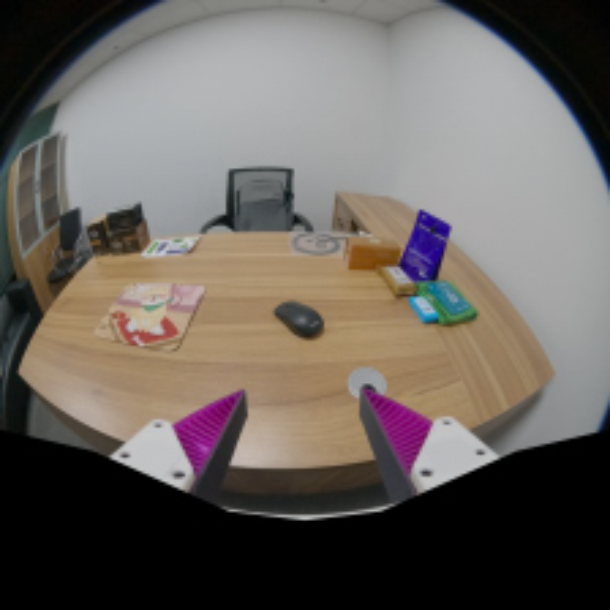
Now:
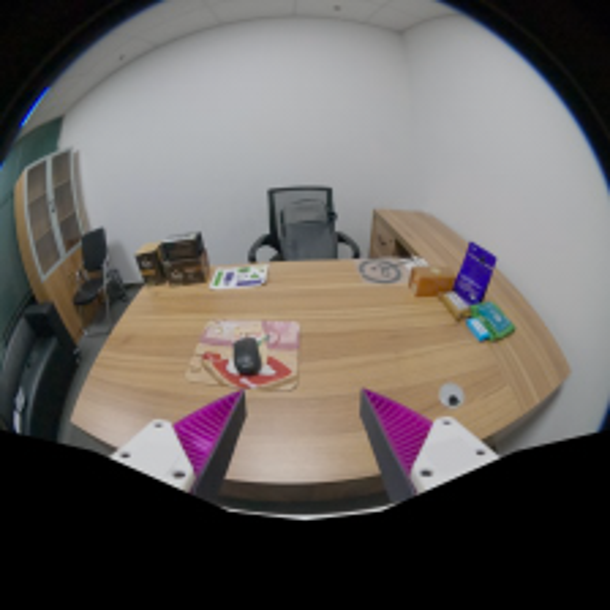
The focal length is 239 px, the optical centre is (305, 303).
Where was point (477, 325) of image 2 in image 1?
[423, 304]
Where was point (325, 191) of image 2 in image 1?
[285, 172]
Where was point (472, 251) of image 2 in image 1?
[422, 221]
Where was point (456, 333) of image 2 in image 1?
[392, 311]
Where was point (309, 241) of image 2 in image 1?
[262, 220]
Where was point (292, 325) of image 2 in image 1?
[198, 289]
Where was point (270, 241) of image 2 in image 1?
[226, 220]
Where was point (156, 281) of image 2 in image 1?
[102, 251]
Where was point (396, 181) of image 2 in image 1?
[366, 167]
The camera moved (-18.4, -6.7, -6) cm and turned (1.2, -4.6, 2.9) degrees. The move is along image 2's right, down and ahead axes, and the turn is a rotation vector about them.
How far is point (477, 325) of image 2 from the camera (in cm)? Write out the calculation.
In image 1: (423, 304)
Lens distortion: too large to triangulate
Depth ≈ 56.8 cm
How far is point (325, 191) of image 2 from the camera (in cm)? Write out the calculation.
In image 1: (285, 172)
Lens distortion: too large to triangulate
Depth ≈ 143.0 cm
